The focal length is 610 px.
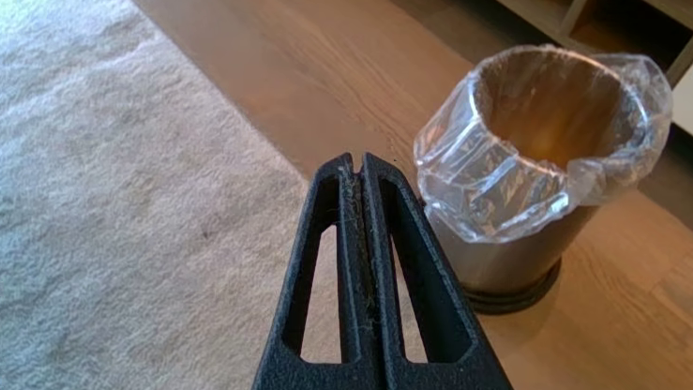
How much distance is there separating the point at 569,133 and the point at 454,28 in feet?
1.723

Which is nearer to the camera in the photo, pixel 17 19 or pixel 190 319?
pixel 190 319

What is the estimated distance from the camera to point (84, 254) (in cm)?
86.1

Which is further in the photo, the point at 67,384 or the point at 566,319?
the point at 566,319

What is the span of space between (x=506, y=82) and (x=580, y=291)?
1.157 ft

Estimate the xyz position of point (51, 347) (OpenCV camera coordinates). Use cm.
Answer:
(-38.9, 20.1, 78.0)

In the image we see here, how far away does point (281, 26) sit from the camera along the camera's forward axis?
1208 mm

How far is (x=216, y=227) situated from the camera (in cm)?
91.3

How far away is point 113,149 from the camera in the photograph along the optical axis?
38.43 inches

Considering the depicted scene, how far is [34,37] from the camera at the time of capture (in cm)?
111.0

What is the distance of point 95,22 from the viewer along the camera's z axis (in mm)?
1151

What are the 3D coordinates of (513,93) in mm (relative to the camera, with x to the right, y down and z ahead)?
(203, -124, 780)

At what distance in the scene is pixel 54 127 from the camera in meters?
0.989

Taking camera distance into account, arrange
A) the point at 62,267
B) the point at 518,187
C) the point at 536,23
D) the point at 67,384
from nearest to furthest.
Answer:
the point at 518,187
the point at 67,384
the point at 62,267
the point at 536,23

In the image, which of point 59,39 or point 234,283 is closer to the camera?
point 234,283

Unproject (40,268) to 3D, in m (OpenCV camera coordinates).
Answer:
(-0.434, 0.105, 0.842)

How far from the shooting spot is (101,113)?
3.344 ft

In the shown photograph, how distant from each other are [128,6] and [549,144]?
831mm

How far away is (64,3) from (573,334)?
1.075 metres

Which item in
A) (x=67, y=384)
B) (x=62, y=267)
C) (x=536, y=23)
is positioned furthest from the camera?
(x=536, y=23)

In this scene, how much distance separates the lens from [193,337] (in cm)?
80.9

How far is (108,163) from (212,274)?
0.872 feet

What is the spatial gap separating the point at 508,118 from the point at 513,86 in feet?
0.164
